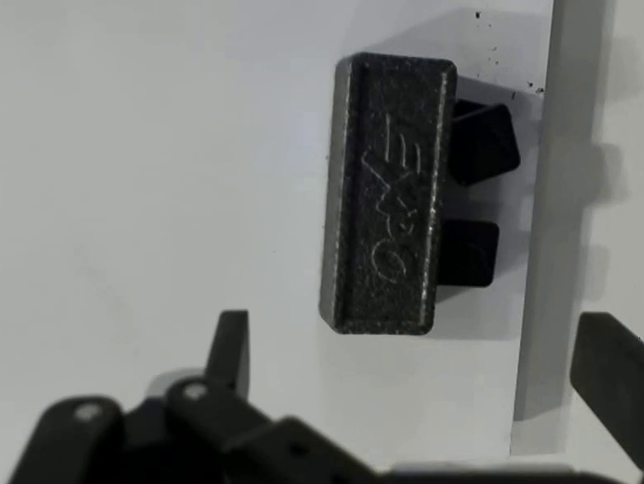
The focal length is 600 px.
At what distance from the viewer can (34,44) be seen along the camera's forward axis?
0.27 meters

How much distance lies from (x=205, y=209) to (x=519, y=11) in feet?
0.59

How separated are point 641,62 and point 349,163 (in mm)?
181

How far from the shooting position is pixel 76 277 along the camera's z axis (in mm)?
285

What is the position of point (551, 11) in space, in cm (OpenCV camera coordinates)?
(11.1, -11.2, 30.3)

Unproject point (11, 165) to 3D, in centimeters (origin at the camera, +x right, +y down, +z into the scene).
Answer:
(-14.4, -3.5, 27.4)

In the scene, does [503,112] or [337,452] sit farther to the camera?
[503,112]

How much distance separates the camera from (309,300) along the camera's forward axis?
30.1 cm

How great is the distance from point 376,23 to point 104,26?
4.98 inches

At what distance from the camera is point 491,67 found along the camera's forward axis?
0.30 m

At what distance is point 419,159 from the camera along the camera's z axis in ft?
0.90

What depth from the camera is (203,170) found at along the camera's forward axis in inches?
11.30

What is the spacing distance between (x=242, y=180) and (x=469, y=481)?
217 mm

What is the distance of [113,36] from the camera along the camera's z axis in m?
0.28

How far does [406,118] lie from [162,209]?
121 mm

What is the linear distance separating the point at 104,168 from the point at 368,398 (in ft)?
0.57

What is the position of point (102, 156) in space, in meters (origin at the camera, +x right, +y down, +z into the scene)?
(-0.103, -0.040, 0.280)

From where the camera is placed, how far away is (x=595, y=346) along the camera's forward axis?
0.488ft

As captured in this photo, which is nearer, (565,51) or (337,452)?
(337,452)

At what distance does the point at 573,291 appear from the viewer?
344 mm
